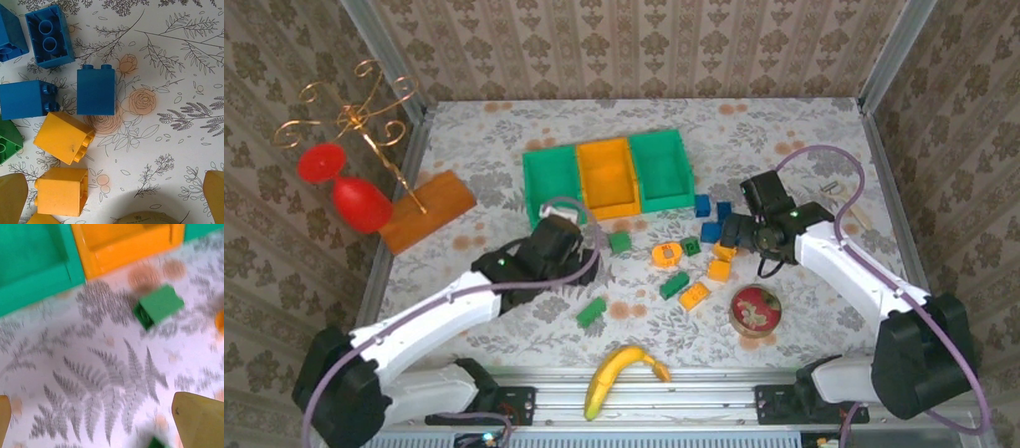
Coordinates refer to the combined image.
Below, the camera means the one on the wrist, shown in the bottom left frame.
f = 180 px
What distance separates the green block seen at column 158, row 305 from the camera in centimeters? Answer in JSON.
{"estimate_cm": 18.8}
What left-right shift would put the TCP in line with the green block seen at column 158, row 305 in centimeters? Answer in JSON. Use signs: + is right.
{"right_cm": 7.1}
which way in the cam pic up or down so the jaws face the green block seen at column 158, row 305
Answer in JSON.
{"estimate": "up"}
